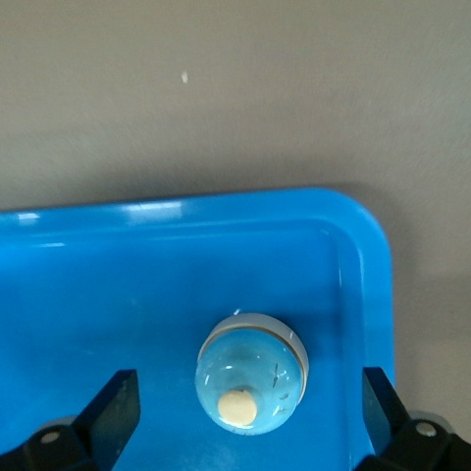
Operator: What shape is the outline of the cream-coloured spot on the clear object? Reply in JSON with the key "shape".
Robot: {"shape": "round"}
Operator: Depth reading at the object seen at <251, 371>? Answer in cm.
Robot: 19.1
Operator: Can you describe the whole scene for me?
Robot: A glossy blue tray with rounded corners sits on a plain greyish-brown surface. In the tray is a round, clear object with a pale rim and a cream-coloured knob or spot. Two black gripper fingers reach in from the bottom corners of the view.
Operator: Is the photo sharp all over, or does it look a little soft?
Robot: The photo looks a little soft, though the main shapes are still easy to make out.
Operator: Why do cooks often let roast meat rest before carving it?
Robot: Resting helps the meat hold on to more of its juices when it is cut.
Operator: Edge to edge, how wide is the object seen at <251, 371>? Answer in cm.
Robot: 6.1
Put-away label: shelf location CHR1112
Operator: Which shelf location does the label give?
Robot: CHR1112
